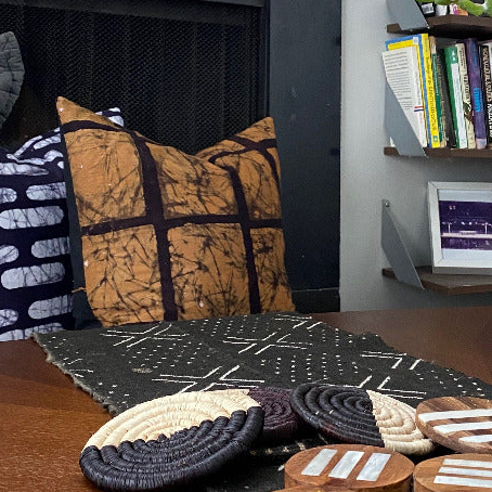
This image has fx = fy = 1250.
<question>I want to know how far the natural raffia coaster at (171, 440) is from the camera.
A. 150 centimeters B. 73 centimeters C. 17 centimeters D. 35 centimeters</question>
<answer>B</answer>
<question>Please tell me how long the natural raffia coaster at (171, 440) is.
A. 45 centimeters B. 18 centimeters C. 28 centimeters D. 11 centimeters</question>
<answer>D</answer>
